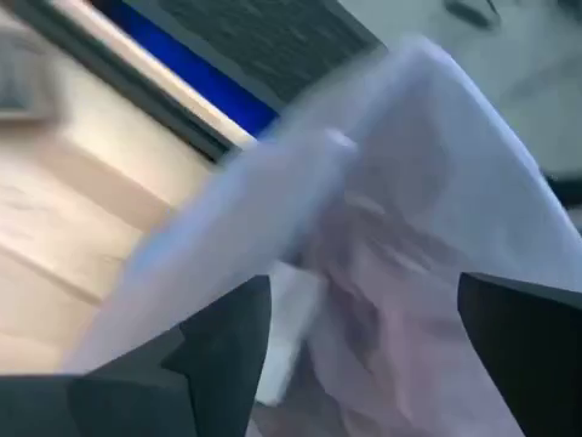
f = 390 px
<question>Measure the straight-line distance from the spot at (488,250) to the spot at (138,49). Give it in centimeters.</question>
<answer>30.6 cm</answer>
<question>Pick the farther one: the spot at (488,250) or the spot at (317,128).</question>
<answer>the spot at (488,250)</answer>
<question>I'm wondering how far the spot at (241,29) is from the spot at (503,125). Give it in centimeters.</question>
<answer>51.2 cm</answer>
<question>Is the spot at (503,125) nearer to the point the photo was taken from than the spot at (182,130)?</question>
<answer>yes</answer>
<question>What's the z-distance of the spot at (241,306) from the camera in centimeters?</question>
<answer>8.7 cm</answer>
<question>Quick one: depth of the spot at (138,49) in centimeters?</question>
<answer>33.2 cm</answer>
